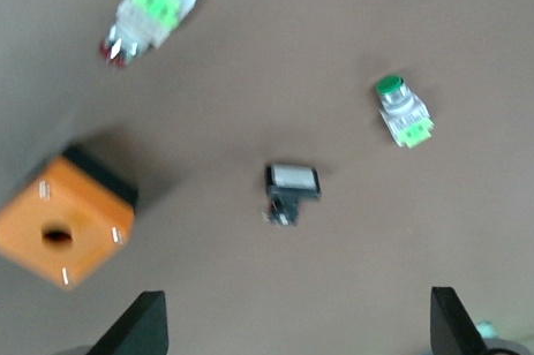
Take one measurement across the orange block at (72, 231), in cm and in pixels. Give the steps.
True size ≈ 8.3 cm
Edge pixels: (30, 185), (102, 263)
Size in the image = sqrt((102 - 30)^2 + (263 - 185)^2) = 106 px
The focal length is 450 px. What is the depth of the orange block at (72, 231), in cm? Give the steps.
Distance = focal length * true size / size in the image = 450 * 8.3 / 106 = 35.2 cm
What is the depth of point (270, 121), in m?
0.408
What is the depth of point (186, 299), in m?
0.479
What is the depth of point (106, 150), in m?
0.387
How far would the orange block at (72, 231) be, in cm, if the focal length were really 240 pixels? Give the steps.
Distance = focal length * true size / size in the image = 240 * 8.3 / 106 = 18.8 cm
